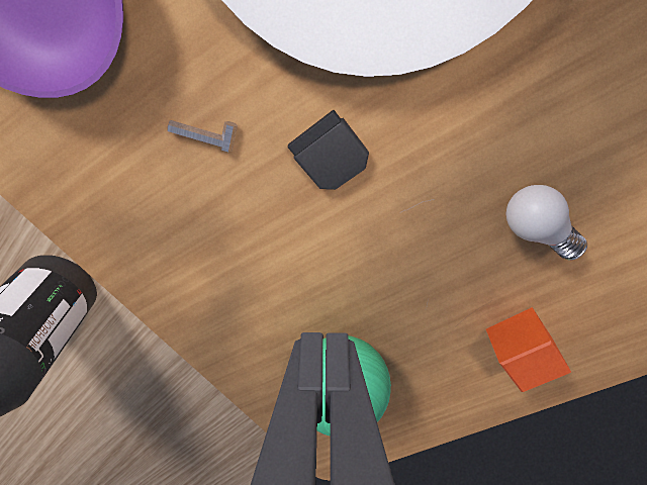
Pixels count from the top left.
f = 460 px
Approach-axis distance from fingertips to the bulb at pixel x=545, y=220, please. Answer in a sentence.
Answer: Ignoring sideways offset, the bulb at pixel x=545, y=220 is ahead of the fingertips along the tool axis by 125 millimetres.
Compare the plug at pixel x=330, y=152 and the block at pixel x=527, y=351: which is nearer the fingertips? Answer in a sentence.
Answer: Comparing distances from the fingertips to the plug at pixel x=330, y=152 and to the block at pixel x=527, y=351, the shorter one belongs to the plug.
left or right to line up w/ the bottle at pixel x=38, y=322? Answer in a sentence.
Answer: Relative to the gripper, the bottle at pixel x=38, y=322 is on the left.
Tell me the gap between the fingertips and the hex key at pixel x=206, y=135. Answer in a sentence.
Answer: The Euclidean distance from the gripper fingertips to the hex key at pixel x=206, y=135 is 167 millimetres.
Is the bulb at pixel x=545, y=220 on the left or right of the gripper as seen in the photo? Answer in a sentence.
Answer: Compared with the jaws, the bulb at pixel x=545, y=220 is off to the right.
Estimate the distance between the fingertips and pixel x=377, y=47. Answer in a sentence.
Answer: Right now, pixel x=377, y=47 is 154 millimetres from the gripper tips.
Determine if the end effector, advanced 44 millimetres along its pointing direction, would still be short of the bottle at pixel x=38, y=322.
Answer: yes
